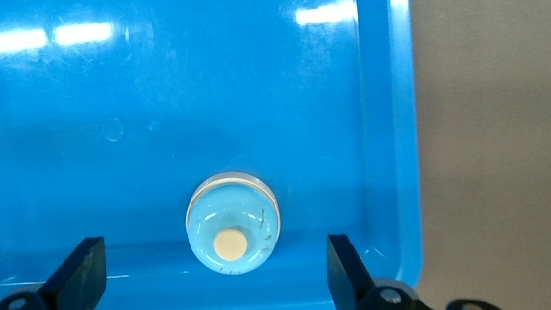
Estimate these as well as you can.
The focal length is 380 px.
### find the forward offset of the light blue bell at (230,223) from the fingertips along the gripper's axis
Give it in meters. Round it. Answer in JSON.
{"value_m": 0.06}

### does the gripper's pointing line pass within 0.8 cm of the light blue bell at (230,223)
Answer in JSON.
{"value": false}

